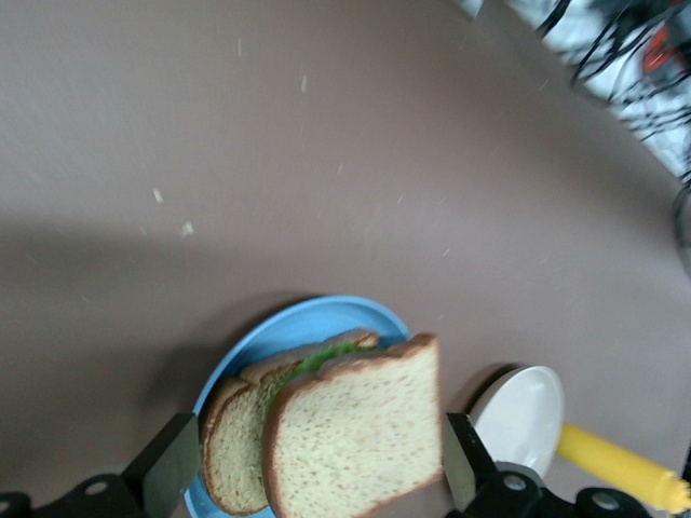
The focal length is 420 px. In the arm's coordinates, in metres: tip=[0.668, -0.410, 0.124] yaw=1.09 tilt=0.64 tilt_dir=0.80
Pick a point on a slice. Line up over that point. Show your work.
Slice: pixel (351, 441)
Going straight down, the gripper lands at: (212, 318)
Error right in the image ≈ 0.055 m
Error up in the image ≈ -0.074 m
Image right, in the arm's axes = (cos(yaw), sin(yaw)) = (cos(1.09), sin(1.09)) = (0.462, 0.887)
Image up, in the arm's axes = (-sin(yaw), cos(yaw)) = (-0.887, 0.462)
Move = error right * image right + error up * image up = 0.055 * (0.462, 0.887) + (-0.074) * (-0.887, 0.462) = (0.091, 0.015) m
Goal = tip + move = (0.668, -0.410) + (0.091, 0.015) = (0.759, -0.395) m
Length of the move = sqrt(0.091^2 + 0.015^2) = 0.092 m
Lined up before moving (within 0.02 m)? 0.092 >= 0.02, so no
